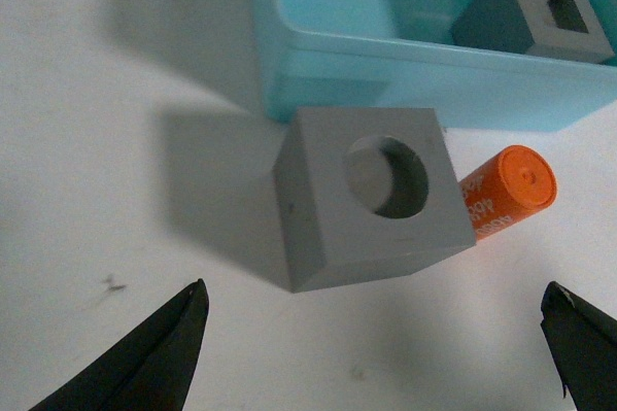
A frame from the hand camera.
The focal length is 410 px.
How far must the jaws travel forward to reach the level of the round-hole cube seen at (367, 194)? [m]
0.120 m

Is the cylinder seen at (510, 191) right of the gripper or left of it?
right

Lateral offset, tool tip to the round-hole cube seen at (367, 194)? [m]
right: 0.012 m

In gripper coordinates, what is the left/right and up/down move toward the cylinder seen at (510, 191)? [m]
right: 0.099 m / down: 0.048 m

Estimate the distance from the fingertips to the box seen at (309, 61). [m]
0.171 m

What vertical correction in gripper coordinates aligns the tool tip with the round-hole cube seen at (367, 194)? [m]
down: 0.041 m

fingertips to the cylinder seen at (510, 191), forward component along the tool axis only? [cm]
13.6 cm

